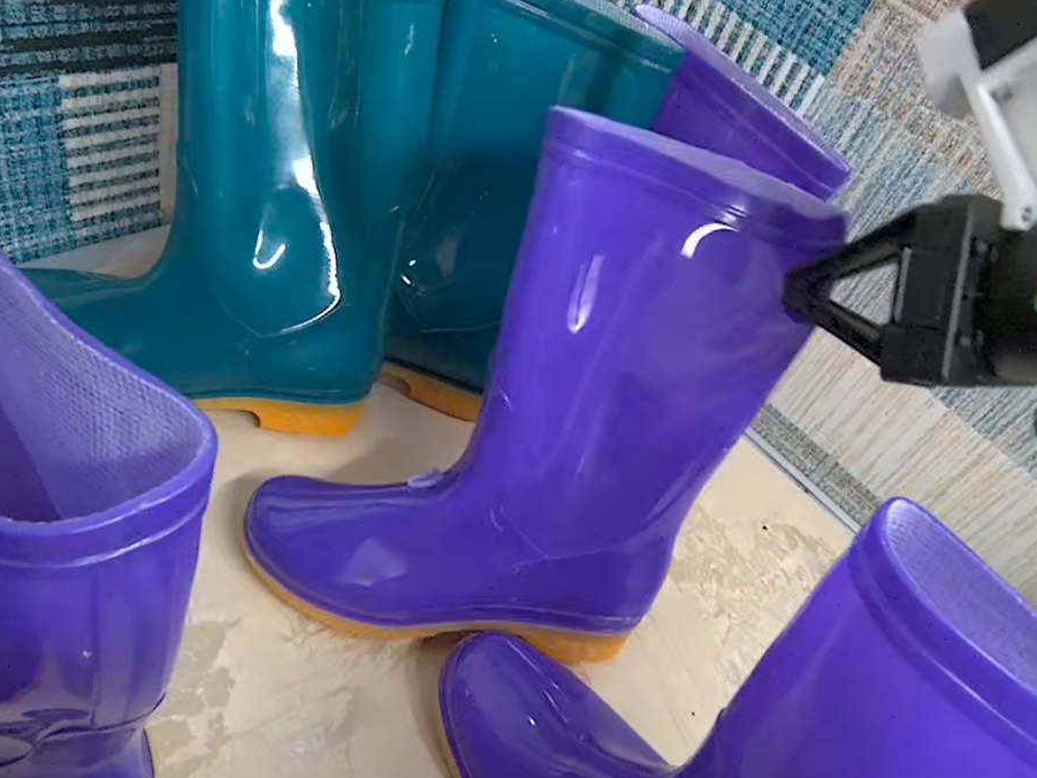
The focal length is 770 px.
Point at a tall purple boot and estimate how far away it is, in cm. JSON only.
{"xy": [592, 404], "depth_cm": 39.2}
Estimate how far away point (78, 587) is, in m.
0.163
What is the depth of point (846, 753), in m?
0.263
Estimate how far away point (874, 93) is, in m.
0.609
